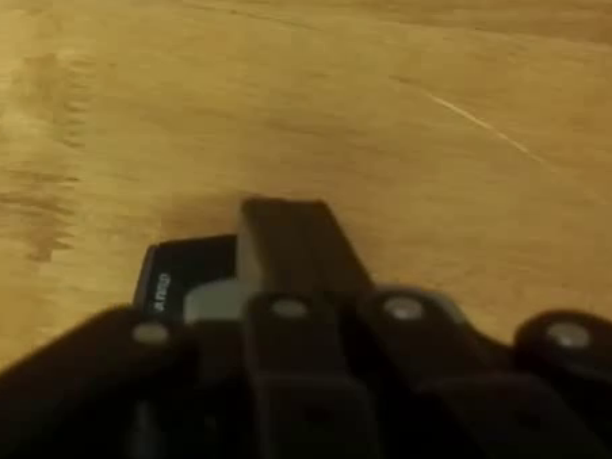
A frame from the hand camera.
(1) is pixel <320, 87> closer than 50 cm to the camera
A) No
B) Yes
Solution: B
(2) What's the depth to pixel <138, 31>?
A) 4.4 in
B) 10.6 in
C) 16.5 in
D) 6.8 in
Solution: B
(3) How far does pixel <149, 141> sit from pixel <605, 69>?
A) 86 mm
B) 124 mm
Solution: B
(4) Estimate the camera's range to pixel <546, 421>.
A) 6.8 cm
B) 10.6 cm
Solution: B
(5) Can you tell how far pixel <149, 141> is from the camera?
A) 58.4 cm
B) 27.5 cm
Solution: B
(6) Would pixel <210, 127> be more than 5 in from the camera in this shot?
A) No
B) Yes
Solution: B
